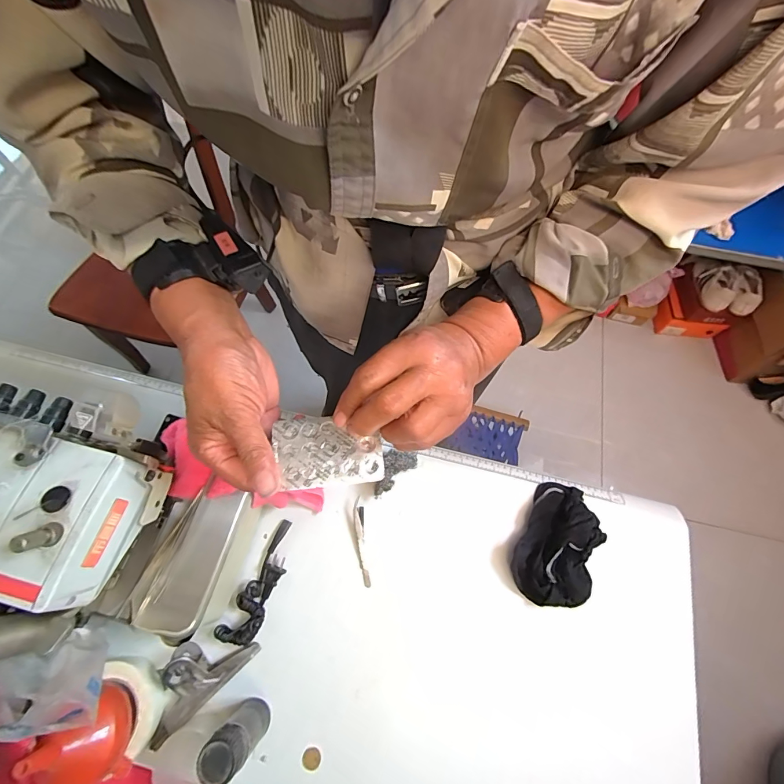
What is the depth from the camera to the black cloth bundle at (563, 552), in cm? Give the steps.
Opposite edges: (575, 487), (542, 606)
Real span parallel to the image plane ≈ 16.5 cm
Apparent span = sqrt((575 - 542)^2 + (606 - 487)^2) = 123 px
Focal length ≈ 390 px
Depth = focal length * real span / apparent span = 390 * 16.5 / 123 = 52.3 cm
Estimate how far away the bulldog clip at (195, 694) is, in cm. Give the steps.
Opposite edges: (149, 749), (257, 643)
Real span parallel to the image plane ≈ 18.0 cm
Apparent span = sqrt((257 - 149)^2 + (749 - 643)^2) = 151 px
Depth = focal length * real span / apparent span = 390 * 18.0 / 151 = 46.5 cm
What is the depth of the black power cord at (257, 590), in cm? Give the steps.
Opposite edges: (291, 522), (219, 641)
Real span parallel to the image plane ≈ 18.1 cm
Apparent span = sqrt((291 - 219)^2 + (641 - 522)^2) = 139 px
Depth = focal length * real span / apparent span = 390 * 18.1 / 139 = 50.8 cm
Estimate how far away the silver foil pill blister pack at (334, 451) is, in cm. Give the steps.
Opposite edges: (273, 451), (382, 451)
Real span parallel to the image plane ≈ 8.6 cm
Apparent span = 382 - 273 = 109 px
Depth = focal length * real span / apparent span = 390 * 8.6 / 109 = 30.8 cm
